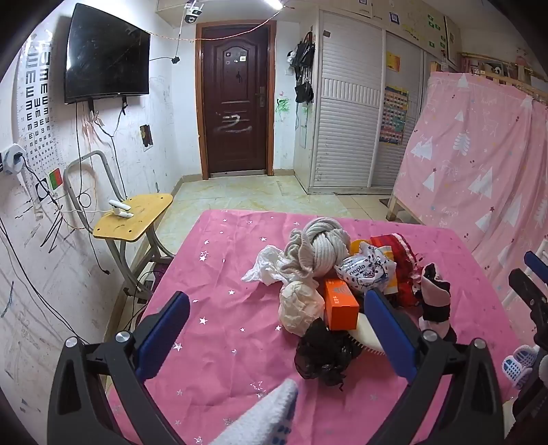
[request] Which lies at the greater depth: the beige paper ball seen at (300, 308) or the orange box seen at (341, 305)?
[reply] The beige paper ball
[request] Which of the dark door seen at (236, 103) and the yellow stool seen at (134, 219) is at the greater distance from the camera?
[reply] The dark door
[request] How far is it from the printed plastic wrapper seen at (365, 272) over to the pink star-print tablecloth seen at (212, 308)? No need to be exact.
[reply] 180 mm
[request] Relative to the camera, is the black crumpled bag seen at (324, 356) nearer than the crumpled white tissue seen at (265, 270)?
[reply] Yes
